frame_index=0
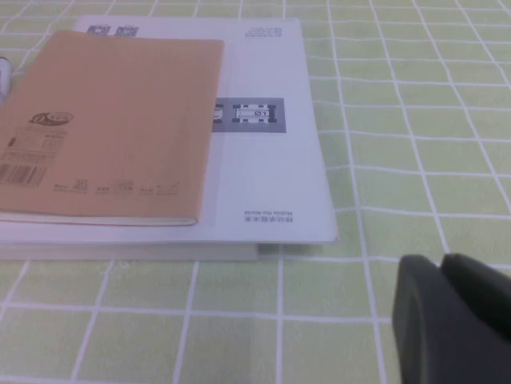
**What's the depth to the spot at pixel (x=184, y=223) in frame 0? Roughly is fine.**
26 cm.

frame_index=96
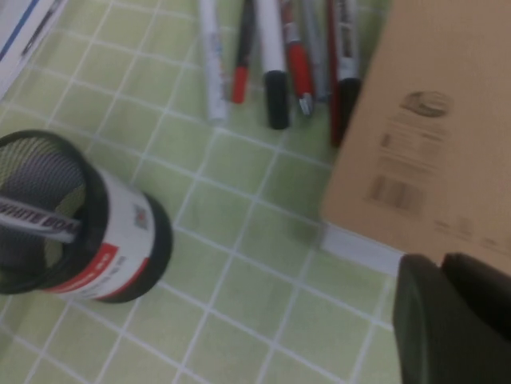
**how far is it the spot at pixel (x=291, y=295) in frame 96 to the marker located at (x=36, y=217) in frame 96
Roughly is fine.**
16 cm.

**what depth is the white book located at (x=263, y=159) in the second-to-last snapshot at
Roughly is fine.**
31 cm.

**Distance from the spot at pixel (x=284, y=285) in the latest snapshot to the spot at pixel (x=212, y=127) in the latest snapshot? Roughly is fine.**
13 cm.

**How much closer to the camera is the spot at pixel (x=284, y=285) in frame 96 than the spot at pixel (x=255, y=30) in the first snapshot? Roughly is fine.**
14 cm.

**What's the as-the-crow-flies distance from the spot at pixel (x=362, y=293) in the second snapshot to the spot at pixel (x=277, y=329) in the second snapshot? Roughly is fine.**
6 cm.

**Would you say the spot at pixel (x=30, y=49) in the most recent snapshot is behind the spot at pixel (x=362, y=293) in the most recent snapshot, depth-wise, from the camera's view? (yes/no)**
Yes.

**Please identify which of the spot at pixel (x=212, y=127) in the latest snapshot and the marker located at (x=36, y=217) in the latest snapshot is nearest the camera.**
The marker located at (x=36, y=217) in the latest snapshot.

